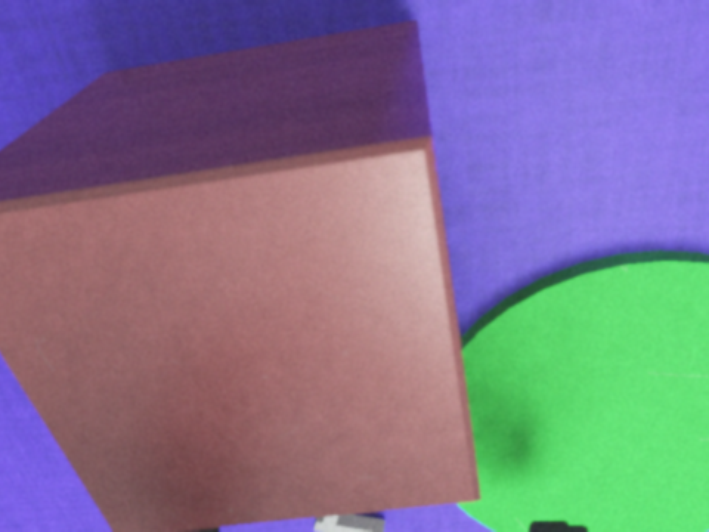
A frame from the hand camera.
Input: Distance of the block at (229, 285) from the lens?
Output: 6.6 cm.
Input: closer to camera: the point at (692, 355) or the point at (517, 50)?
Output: The point at (517, 50).
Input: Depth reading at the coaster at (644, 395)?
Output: 13.1 cm.
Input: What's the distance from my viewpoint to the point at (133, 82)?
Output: 9.5 cm.
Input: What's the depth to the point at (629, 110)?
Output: 10.3 cm.
